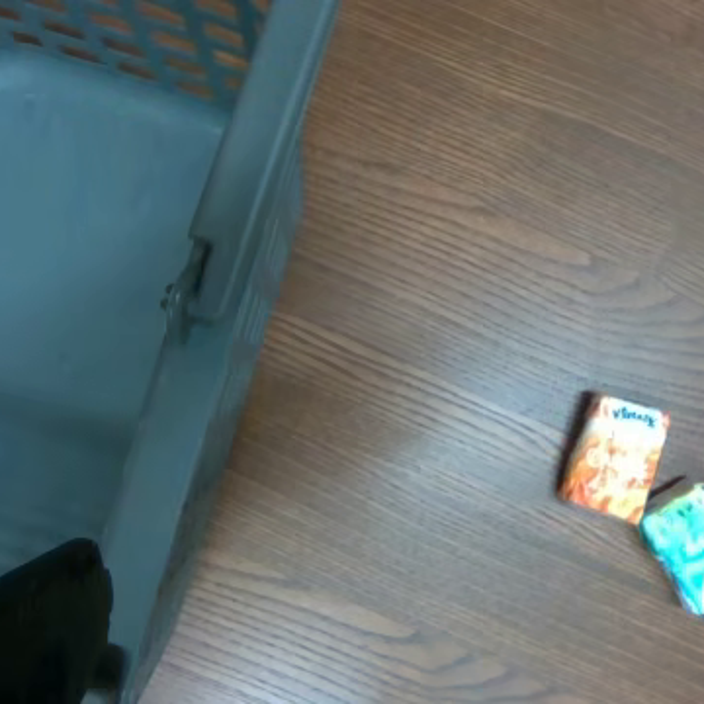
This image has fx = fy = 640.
Which way should the wrist camera pan, left or right, to bring the basket @ (49, 175) to the middle of the image?
A: left B: right
A
Which half of the frame is the worse place to drop a tool that must not touch the part of the basket @ (49, 175), right or left?
A: right B: left
B
Which of the image's two halves, left or right, should you print if you want the teal packet @ (687, 528) out of the print?
A: left B: right
A
